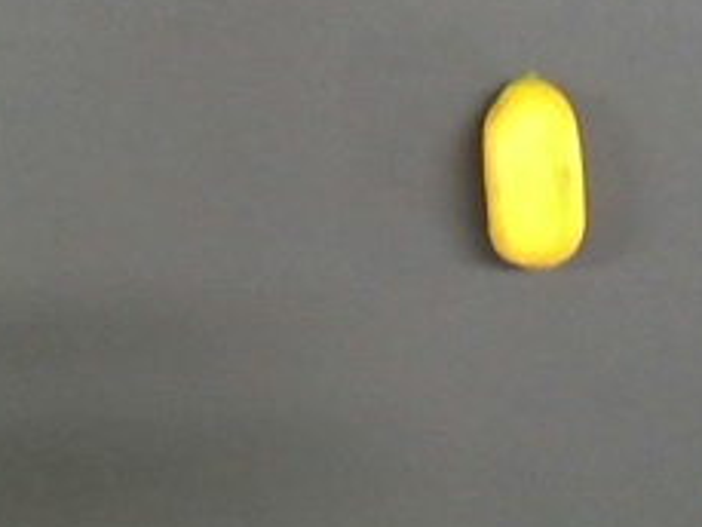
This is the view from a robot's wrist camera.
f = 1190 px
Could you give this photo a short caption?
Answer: A single oblong yellow object rests on a plain grey surface.
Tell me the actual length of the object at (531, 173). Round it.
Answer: 9 centimeters
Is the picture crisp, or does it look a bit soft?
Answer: It looks a bit soft and grainy, with little fine detail visible.
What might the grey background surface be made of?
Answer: Hard to tell; it's a plain, matte grey material.
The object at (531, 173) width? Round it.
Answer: 5 centimeters
